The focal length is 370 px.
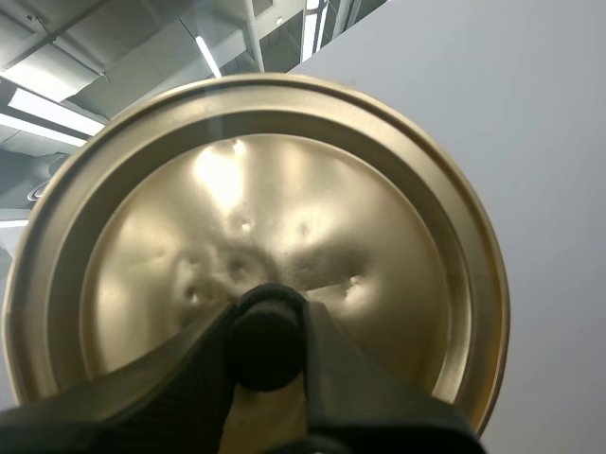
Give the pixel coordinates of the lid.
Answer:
(283,218)

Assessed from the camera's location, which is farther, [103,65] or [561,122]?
[103,65]

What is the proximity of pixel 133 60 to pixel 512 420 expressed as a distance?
2742 mm

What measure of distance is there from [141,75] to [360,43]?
99.73 inches

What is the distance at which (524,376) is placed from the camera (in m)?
0.37

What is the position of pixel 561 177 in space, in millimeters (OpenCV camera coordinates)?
(264, -50, 382)

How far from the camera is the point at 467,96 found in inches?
15.65

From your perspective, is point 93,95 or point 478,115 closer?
point 478,115

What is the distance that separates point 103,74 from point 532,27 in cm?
271.4

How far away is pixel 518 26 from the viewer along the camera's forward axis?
0.39 meters

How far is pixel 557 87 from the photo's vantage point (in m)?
0.39

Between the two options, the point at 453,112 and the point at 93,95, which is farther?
the point at 93,95

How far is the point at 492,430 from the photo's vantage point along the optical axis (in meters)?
0.38

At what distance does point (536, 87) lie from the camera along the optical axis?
1.274 ft

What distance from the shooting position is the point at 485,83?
0.40 meters

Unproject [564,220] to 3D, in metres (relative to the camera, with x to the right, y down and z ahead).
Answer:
(0.266, -0.004, 0.380)

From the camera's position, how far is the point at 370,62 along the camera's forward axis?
40.9cm

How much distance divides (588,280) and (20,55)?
291.1 cm
